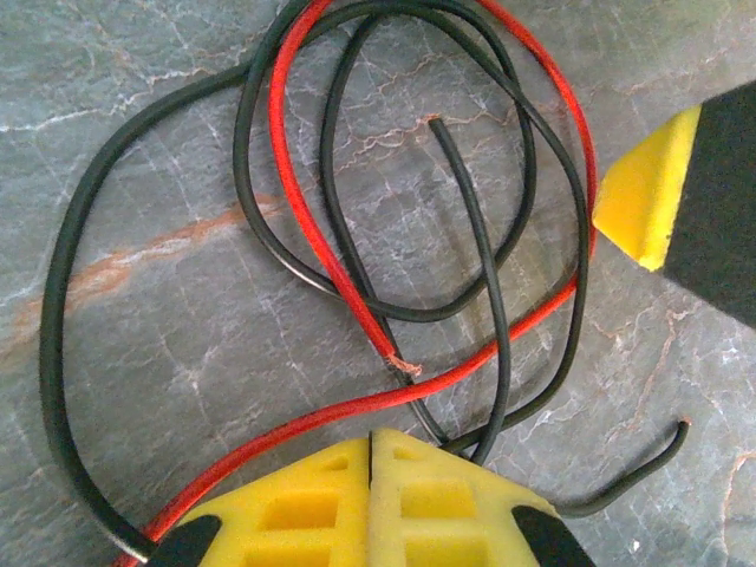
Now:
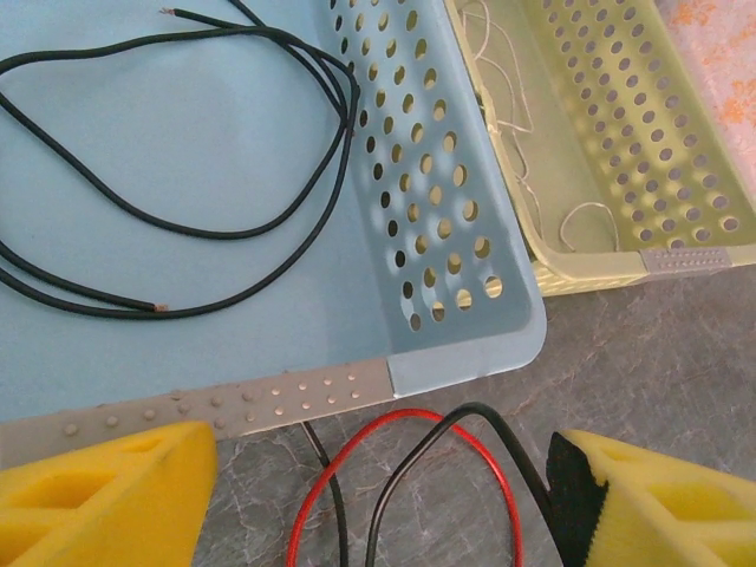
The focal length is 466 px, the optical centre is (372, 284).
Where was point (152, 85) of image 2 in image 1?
out of view
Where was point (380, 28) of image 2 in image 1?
out of view
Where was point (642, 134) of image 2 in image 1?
out of view
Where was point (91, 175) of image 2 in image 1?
out of view
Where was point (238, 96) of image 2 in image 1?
out of view
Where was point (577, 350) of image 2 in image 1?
[696, 47]
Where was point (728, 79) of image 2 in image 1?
out of view
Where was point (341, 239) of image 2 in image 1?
out of view
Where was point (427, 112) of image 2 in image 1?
out of view
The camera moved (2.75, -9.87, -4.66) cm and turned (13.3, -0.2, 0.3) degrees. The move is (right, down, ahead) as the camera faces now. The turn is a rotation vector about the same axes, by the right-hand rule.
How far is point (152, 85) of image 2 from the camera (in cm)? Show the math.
Same point in image 1: out of view, so can't triangulate
Depth by eye ≈ 20.1 cm
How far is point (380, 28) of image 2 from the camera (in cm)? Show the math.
Same point in image 1: out of view, so can't triangulate
Depth by eye ≈ 21.5 cm
